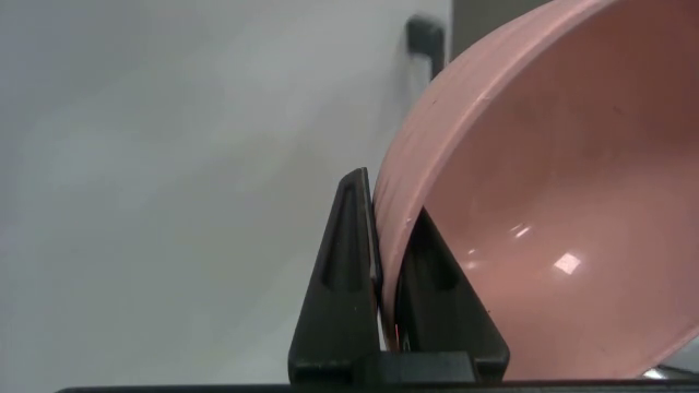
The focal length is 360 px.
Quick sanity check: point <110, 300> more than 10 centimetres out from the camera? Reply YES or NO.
YES
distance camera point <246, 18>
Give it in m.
0.158 metres
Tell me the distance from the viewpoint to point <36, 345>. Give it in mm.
170 millimetres
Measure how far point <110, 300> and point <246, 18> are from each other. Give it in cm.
15.7 centimetres
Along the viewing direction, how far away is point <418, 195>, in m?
0.073 metres
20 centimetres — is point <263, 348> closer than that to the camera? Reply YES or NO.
NO
